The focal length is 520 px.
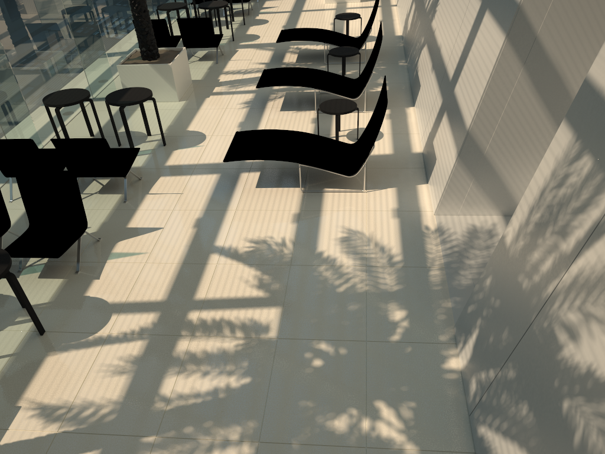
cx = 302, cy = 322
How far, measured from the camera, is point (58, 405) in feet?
14.2

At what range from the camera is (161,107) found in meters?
9.27

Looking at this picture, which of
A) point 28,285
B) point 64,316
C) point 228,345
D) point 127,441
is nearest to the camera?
point 127,441

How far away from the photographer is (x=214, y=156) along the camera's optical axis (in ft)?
25.2

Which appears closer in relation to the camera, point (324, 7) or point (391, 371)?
point (391, 371)

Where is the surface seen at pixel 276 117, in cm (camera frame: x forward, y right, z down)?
(865, -43, -344)

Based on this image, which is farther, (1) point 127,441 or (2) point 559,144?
(1) point 127,441

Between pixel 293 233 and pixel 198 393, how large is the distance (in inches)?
98.8

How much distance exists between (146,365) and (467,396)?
2.78 m

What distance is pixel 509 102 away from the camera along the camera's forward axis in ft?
17.2

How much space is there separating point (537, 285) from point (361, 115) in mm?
6123

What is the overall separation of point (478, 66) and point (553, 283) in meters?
3.46

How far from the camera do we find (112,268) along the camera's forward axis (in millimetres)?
5740

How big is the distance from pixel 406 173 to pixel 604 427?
5.21m

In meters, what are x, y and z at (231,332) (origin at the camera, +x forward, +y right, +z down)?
(4.88, -0.67, 0.09)

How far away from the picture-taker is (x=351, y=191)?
21.9 ft

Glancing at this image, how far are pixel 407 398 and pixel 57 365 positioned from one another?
3139 millimetres

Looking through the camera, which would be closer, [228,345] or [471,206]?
[228,345]

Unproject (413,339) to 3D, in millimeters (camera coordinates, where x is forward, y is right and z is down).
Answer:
(4702, 1011, 147)

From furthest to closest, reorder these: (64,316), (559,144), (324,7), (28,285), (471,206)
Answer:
1. (324,7)
2. (471,206)
3. (28,285)
4. (64,316)
5. (559,144)

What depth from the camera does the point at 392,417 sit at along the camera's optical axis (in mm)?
4078

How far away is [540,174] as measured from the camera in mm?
3595

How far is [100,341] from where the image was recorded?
4882 mm
